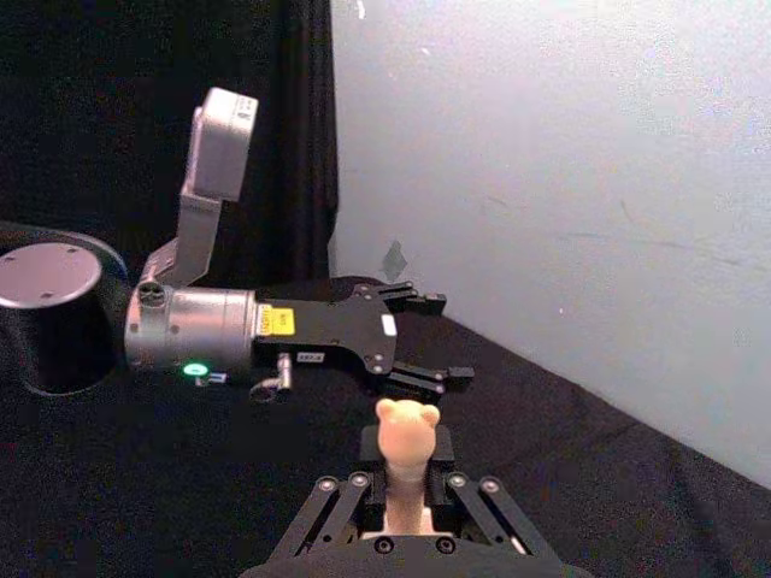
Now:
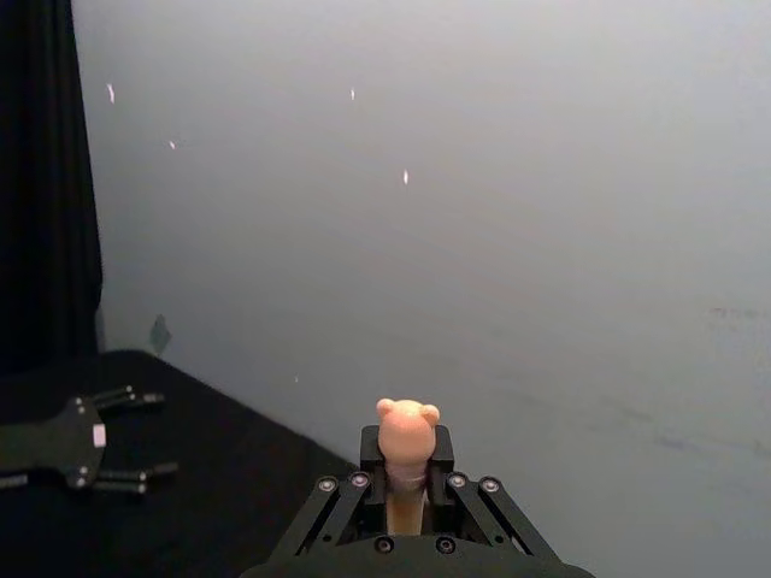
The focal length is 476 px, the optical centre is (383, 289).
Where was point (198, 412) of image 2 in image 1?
[440, 339]
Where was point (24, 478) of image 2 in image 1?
[321, 356]
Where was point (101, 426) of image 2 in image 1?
[390, 317]
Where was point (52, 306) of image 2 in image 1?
[296, 230]
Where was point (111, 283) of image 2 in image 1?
[347, 210]
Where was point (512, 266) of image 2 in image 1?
out of view
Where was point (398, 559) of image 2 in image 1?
on the gripper
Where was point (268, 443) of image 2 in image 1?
[524, 380]
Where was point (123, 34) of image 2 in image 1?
out of view
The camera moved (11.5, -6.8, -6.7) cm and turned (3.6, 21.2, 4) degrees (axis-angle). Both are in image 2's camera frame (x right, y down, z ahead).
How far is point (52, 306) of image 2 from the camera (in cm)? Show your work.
Same point in image 1: (296, 230)
Lens distortion: small
With the camera's turn undone = (296, 230) rotated by (-3.6, -21.2, -4) degrees = (88, 268)
Disparity in y = 268 − 306 = -38 px
Pixels from centre = 268 − 289 = -21 px
Depth = (focal length × move down − pixels from centre × move ahead) ÷ disparity = (476 × (-6.8) − (-21) × (-6.7)) ÷ (-38) = (-3236.8 − 140.7) ÷ (-38) = -3377.5 ÷ (-38) = 88.9 cm
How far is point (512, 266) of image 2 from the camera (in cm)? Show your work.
Same point in image 1: out of view, so can't triangulate
Depth ≈ 45.1 cm
